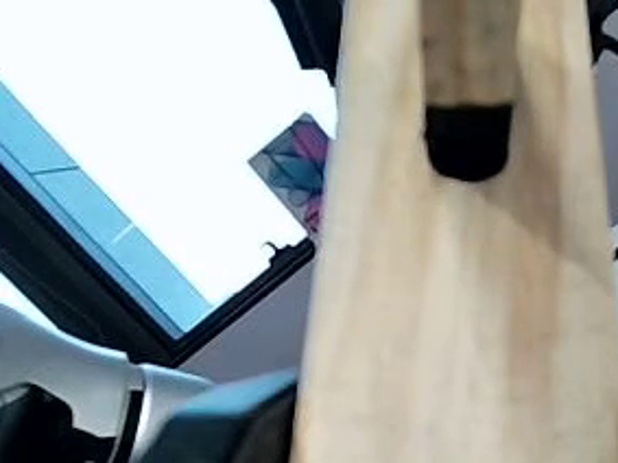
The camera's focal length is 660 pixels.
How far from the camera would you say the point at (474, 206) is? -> 86 mm.
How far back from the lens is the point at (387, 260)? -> 85 mm.
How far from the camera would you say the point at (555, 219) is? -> 83 mm.
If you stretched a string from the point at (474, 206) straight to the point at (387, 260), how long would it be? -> 14 mm.
